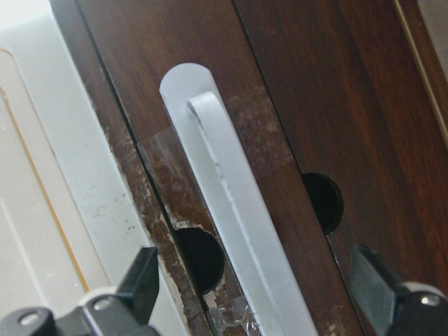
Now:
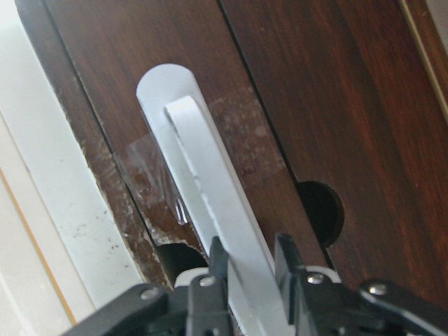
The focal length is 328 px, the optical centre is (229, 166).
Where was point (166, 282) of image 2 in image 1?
[179, 261]
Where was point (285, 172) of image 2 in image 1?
[293, 165]
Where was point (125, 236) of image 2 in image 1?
[143, 217]
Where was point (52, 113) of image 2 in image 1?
[79, 101]
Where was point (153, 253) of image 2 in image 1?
[168, 234]
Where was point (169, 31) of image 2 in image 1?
[189, 31]
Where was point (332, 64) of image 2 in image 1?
[336, 67]
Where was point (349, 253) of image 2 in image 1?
[348, 240]
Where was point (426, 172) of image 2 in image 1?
[419, 168]
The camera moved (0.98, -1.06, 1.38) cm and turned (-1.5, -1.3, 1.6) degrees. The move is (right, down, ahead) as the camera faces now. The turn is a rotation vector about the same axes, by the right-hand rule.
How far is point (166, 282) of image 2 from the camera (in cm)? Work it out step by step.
Match in image 1: (179, 261)
Lens distortion: small
Without the rotation = (179, 261) rotated by (1.5, 1.3, -1.6) degrees = (189, 253)
Shift in y = 253 − 282 = -29 px
Pixels from centre = 253 − 166 = 87 px
Depth = (focal length × move down − pixels from centre × move ahead) ÷ shift = (328 × (-1.06) − 87 × 1.38) ÷ (-29) = (-347.68 − 120.06) ÷ (-29) = -467.74 ÷ (-29) = 16.1 cm
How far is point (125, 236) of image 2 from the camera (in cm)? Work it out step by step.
Match in image 1: (143, 217)
Lens distortion: small
Without the rotation = (143, 217) rotated by (1.5, 1.3, -1.6) degrees = (153, 210)
Shift in x = 153 − 125 = 28 px
Pixels from centre = 153 − 229 = -76 px
Depth = (focal length × move right − pixels from centre × move ahead) ÷ shift = (328 × 0.98 − (-76) × 1.38) ÷ 28 = (321.44 − (-104.88)) ÷ 28 = 426.32 ÷ 28 = 15.2 cm
